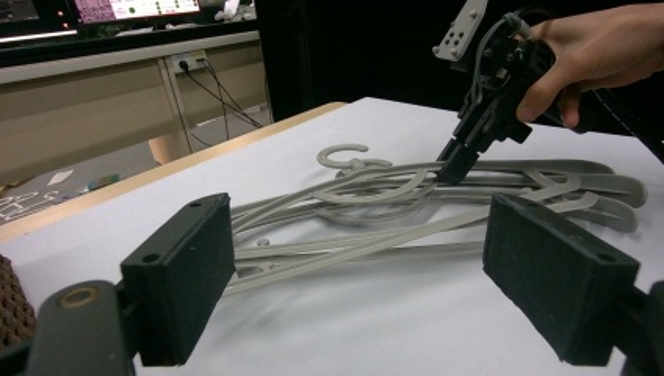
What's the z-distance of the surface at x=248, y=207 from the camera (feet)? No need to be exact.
Around 1 foot.
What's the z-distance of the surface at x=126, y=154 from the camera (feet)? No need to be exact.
Around 7 feet.
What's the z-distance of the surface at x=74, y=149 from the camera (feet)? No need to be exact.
Around 5 feet.
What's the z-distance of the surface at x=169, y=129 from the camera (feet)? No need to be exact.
Around 5 feet.
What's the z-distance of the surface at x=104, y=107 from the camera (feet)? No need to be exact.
Around 5 feet.
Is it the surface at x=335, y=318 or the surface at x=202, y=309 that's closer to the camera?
the surface at x=202, y=309
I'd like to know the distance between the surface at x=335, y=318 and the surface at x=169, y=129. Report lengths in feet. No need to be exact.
I get 5 feet.
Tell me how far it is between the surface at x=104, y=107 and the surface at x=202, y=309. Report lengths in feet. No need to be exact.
My estimate is 5 feet.
